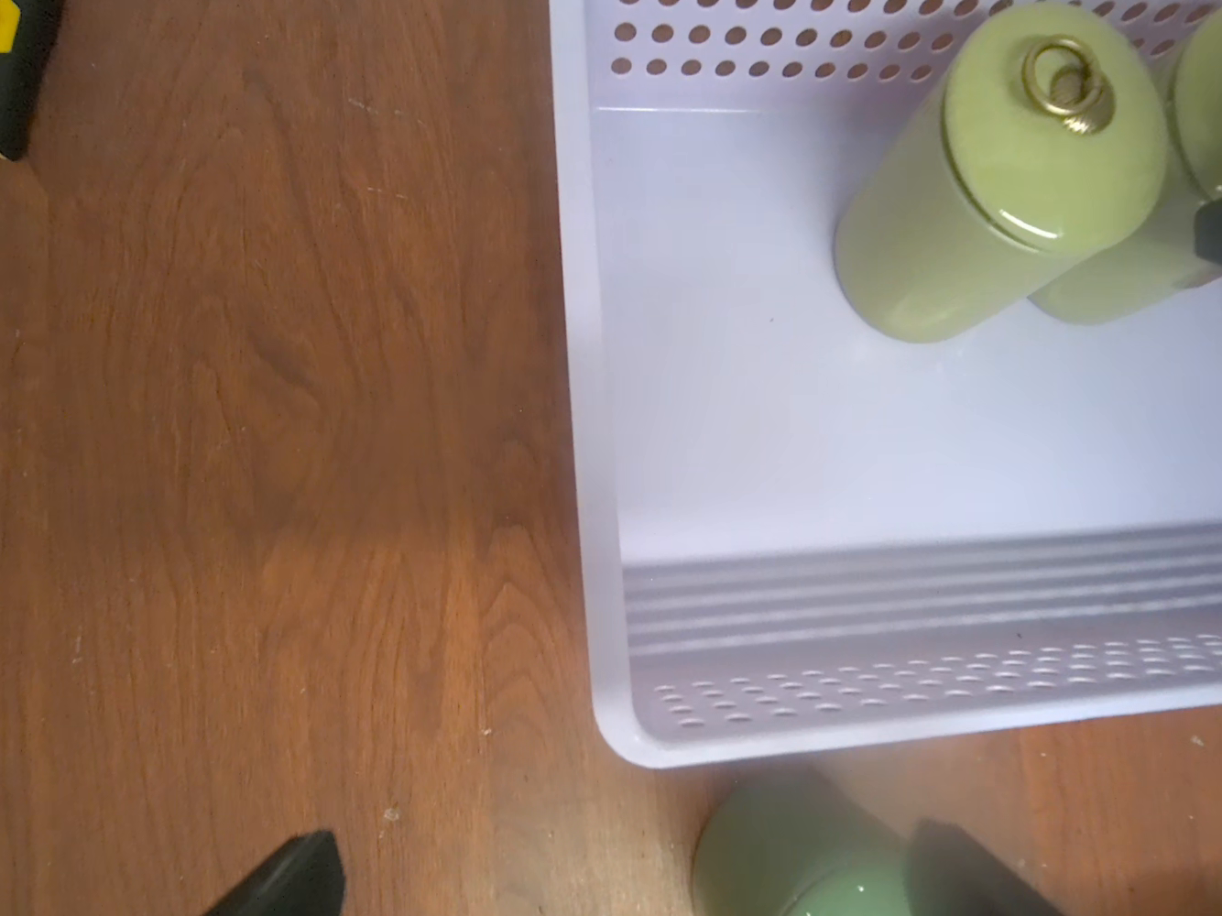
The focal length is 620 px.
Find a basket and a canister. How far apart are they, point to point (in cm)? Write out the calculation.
Basket: at (1031, 521), depth ≈ 27.8 cm
Canister: at (1019, 178), depth ≈ 19.5 cm
Offset in the image plane ≈ 12.0 cm
Depth offset = 27.8 − 19.5 = 8.3 cm
Distance = √(offset in the image plane² + depth offset²) = √(12.0² + 8.3²) = 14.6 cm
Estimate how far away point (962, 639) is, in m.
0.27
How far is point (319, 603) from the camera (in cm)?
24.3
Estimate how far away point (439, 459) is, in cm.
25.4
